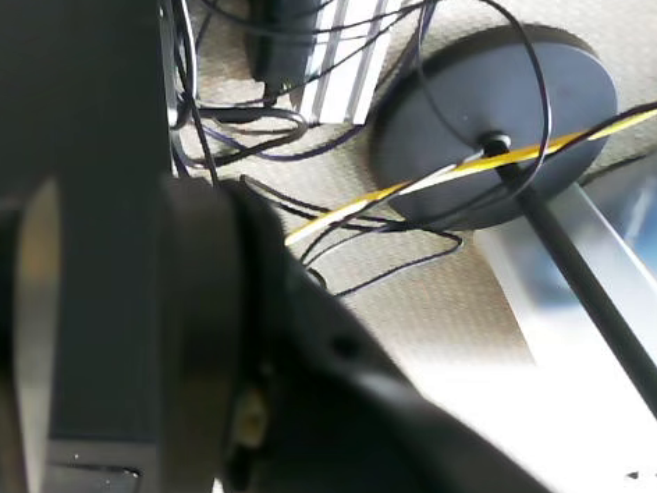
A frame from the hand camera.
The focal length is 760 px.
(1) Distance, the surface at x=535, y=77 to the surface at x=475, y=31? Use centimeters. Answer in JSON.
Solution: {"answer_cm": 6.8}
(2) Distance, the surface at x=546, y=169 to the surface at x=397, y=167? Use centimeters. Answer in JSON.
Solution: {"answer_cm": 14.0}
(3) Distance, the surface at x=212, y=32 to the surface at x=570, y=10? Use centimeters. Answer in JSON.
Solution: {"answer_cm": 31.6}
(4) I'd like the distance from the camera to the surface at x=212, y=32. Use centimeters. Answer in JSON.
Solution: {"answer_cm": 64.5}
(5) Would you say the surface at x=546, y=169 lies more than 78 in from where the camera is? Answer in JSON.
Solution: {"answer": false}
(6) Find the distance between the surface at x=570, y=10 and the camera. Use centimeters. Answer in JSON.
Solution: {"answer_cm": 74.5}
